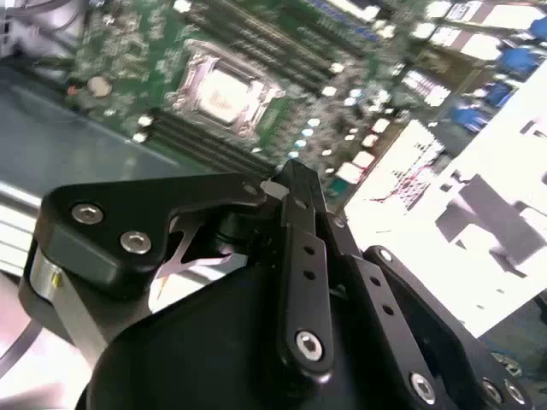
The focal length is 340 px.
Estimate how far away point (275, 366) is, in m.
0.061
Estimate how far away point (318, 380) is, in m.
0.060
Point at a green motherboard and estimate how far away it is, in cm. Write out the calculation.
Pixel: (245, 85)
Edge pixels: (68, 95), (388, 95)
Apparent size = 388 - 68 = 320 px
True size ≈ 32.5 cm
Distance from the camera = focal length · true size / apparent size = 340 · 32.5 / 320 = 34.5 cm
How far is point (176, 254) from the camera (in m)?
0.099
